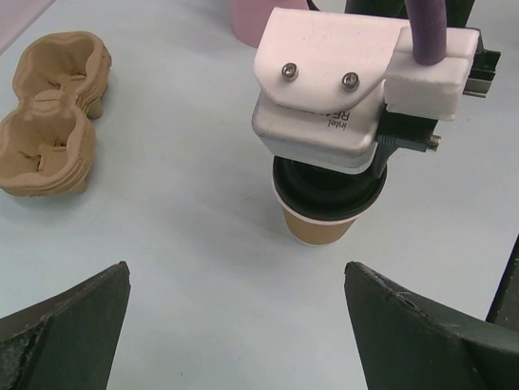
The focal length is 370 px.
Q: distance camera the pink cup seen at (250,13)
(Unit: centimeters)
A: 44.6 centimetres
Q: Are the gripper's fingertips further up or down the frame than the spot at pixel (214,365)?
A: up
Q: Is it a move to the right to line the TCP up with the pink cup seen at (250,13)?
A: yes
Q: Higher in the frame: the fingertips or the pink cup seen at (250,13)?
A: the pink cup seen at (250,13)
